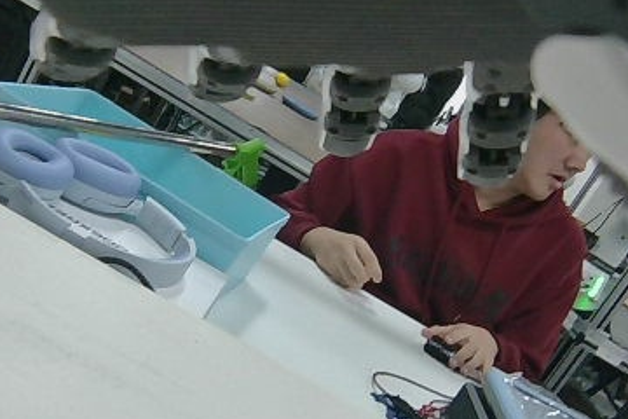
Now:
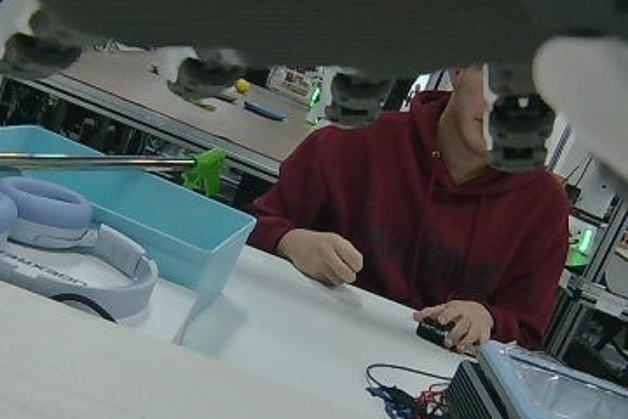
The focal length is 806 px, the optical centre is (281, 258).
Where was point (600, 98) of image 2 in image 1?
on the gripper
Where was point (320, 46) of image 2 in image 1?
on the gripper
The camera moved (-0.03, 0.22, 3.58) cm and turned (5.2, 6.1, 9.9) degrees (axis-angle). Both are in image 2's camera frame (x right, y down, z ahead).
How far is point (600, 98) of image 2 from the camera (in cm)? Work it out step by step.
Same point in image 1: it moves with the camera, so can't triangulate
Depth ≈ 8.6 cm
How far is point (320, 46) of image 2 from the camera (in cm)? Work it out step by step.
Same point in image 1: it moves with the camera, so can't triangulate
Depth ≈ 9.9 cm
